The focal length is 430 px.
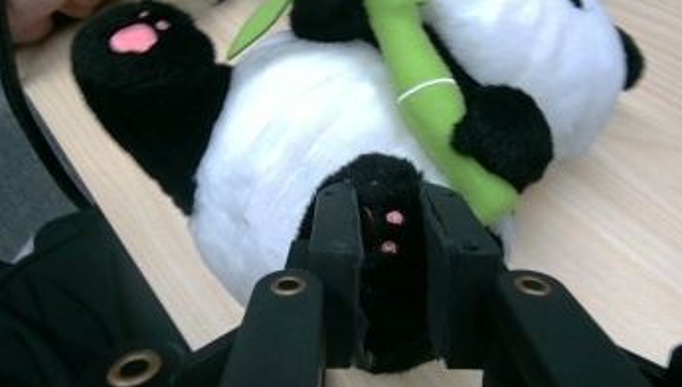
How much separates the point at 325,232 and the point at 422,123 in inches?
2.55

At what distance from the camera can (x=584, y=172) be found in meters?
0.236

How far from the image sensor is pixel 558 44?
15.7 cm

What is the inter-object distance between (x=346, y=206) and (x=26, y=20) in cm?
33.8

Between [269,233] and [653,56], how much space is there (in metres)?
0.284

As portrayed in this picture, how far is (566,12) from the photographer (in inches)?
6.26

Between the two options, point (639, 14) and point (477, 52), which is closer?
point (477, 52)

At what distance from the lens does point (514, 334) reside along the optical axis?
63 millimetres

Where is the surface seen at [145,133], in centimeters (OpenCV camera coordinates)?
(-6.4, -2.0, 14.1)

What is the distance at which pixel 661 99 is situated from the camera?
0.254 metres

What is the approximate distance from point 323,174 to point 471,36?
7.8 cm

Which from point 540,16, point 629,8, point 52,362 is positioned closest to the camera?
point 540,16

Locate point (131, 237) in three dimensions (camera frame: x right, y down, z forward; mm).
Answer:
(-118, 25, 244)

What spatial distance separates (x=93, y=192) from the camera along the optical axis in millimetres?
263

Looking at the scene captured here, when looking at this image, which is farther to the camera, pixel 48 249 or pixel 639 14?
pixel 48 249

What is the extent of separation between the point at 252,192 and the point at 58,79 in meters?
0.266

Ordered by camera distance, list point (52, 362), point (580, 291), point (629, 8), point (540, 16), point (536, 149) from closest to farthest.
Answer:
point (536, 149) → point (540, 16) → point (580, 291) → point (52, 362) → point (629, 8)

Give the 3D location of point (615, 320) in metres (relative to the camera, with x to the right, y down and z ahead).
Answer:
(0.128, 0.060, 0.197)

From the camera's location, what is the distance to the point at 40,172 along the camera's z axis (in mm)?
1080

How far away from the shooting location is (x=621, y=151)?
0.787 feet

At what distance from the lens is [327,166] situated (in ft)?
0.431

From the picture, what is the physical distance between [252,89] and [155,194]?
0.469ft

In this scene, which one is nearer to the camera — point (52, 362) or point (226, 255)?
point (226, 255)
